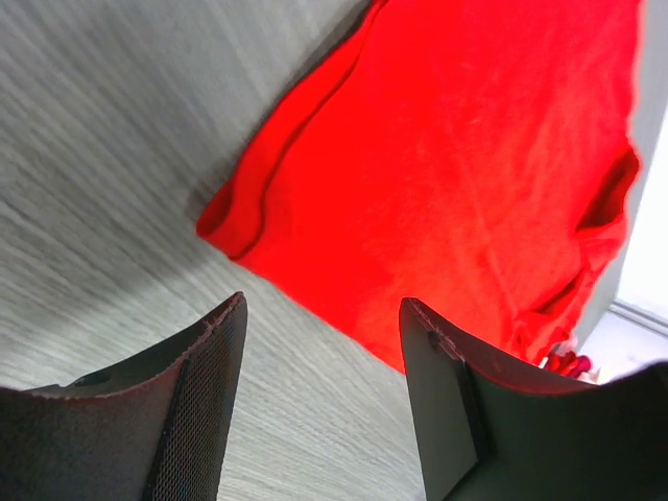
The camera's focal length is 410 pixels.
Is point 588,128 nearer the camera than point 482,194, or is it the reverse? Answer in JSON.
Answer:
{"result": "point 482,194"}
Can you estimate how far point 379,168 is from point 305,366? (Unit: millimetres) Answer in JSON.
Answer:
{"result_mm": 114}
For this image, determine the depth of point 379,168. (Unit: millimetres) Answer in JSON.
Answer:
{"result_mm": 197}
